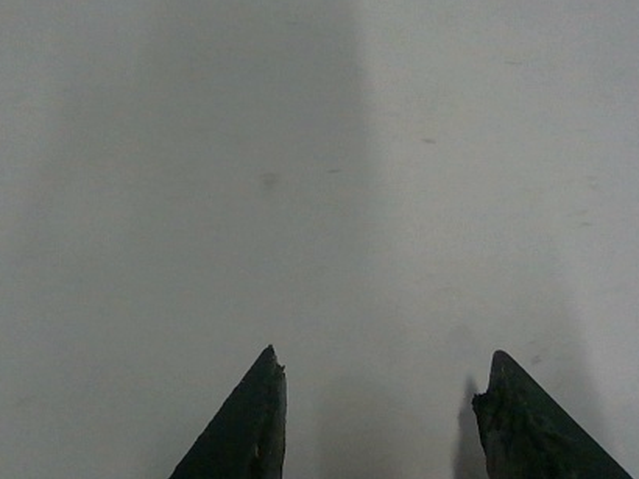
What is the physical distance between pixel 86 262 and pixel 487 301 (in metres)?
0.079

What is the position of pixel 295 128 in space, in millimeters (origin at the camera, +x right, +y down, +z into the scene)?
(-5, -24, 136)

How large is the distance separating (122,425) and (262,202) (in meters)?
0.050

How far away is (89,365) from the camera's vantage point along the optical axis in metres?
0.117

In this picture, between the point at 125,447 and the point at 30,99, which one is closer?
the point at 125,447

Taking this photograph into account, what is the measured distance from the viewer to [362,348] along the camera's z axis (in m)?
0.115

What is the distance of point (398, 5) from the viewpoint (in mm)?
149

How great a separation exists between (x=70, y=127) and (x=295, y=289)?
64mm

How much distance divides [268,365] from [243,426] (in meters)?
0.012

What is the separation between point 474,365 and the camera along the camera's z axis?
11.3 centimetres

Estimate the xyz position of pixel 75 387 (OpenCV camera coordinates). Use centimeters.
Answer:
(-4.5, 2.7, 11.5)

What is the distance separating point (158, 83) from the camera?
0.142 meters

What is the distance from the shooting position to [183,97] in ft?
0.461

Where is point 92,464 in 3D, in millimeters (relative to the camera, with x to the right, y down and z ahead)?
(-40, 39, 110)

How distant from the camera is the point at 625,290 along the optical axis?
0.118 metres

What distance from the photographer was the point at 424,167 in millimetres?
130

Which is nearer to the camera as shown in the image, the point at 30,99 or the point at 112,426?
the point at 112,426

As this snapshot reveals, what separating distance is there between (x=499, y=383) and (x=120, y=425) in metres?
0.067

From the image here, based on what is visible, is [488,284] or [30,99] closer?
[488,284]

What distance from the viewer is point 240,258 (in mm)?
124

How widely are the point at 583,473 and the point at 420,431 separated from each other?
3.9 centimetres
